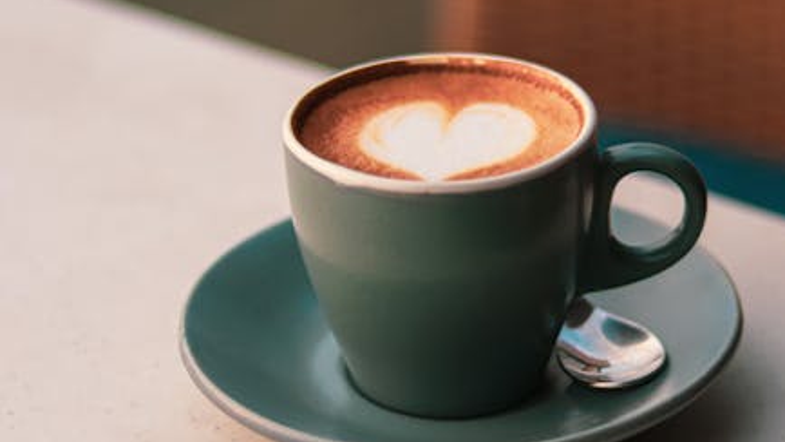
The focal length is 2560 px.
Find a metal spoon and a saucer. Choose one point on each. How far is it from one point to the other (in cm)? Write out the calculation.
Metal spoon: at (606, 348), depth ≈ 68.8 cm
Saucer: at (339, 422), depth ≈ 66.3 cm
Gap across the image ≈ 7.3 cm
Depth gap = 68.8 - 66.3 = 2.5 cm
Straight-line distance = √(gap across the image² + depth gap²) = √(7.3² + 2.5²) = 7.7 cm
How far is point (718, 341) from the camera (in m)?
0.679
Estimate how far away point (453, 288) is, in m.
0.649
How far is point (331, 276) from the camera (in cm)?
66.4
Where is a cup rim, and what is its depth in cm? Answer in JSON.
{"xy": [438, 185], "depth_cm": 63.2}
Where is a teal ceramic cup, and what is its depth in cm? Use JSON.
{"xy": [469, 258], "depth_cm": 64.3}
